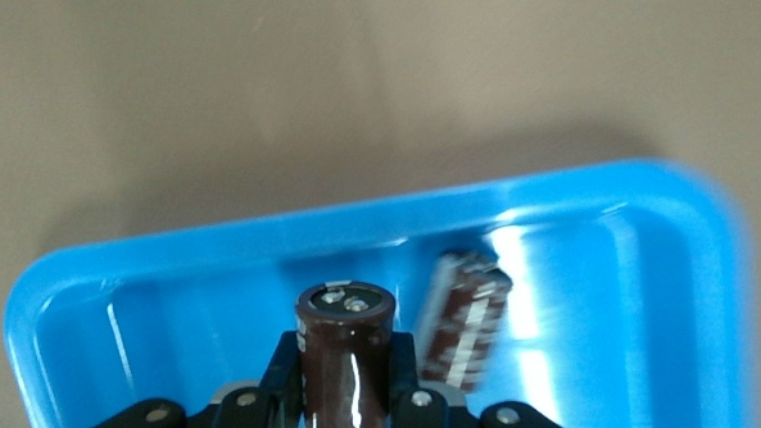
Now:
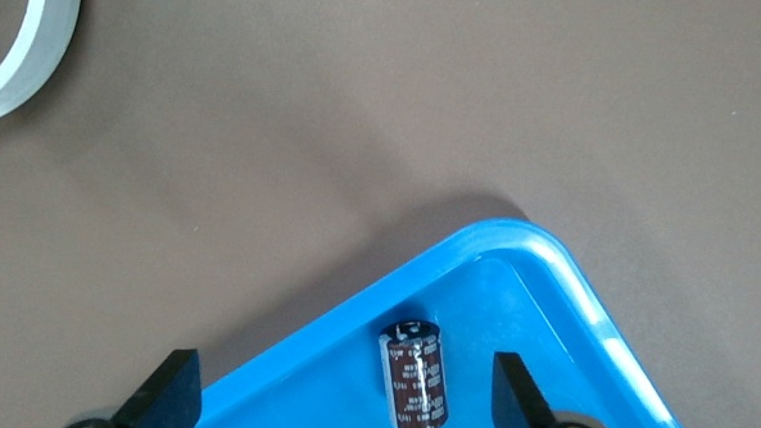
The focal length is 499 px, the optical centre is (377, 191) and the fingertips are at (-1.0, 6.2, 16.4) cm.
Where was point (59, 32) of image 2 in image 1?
out of view
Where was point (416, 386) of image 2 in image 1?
[463, 335]
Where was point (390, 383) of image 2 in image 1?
[433, 318]
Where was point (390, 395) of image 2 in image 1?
[424, 332]
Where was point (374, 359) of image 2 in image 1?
[415, 281]
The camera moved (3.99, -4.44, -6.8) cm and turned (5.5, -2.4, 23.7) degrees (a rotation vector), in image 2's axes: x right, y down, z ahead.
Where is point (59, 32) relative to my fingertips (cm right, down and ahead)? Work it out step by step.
Same point in image 1: out of view, so can't triangulate
Depth by eye ≈ 23.7 cm
Right of the camera ≈ -15.3 cm
Down from the camera ≈ -7.6 cm
From the fingertips = (right, down, depth) - fingertips = (-15.3, -7.6, 23.7) - (-1.0, 6.2, 16.4) = (-14.3, -13.8, 7.3) cm
Would the fingertips close on that exact spot? no
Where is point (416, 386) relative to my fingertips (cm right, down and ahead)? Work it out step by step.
Same point in image 1: (463, 335)
Lens distortion: small
Corrected for the turn = (463, 335) rotated by (-5.5, 2.4, -23.7) degrees = (550, 335)
Disparity in x = 550 - 416 = 134 px
Pixels from centre = 550 - 377 = 173 px
Depth = (focal length * move right - pixels from centre * move ahead) / disparity = (499 * 3.99 - 173 * (-6.8)) / 134 = (1991.01 - (-1176.4)) / 134 = 3167.41 / 134 = 23.6 cm
Right of the camera = (x - centre x) * depth / focal length = (416 - 377) * 23.6 / 499 = 1.8 cm
Down from the camera = (y - centre y) * depth / focal length = (386 - 191) * 23.6 / 499 = 9.2 cm
From the fingertips = (right, down, depth) - fingertips = (1.8, 9.2, 23.6) - (-1.0, 6.2, 16.4) = (2.8, 3.0, 7.2) cm
Would the fingertips close on that exact spot? no
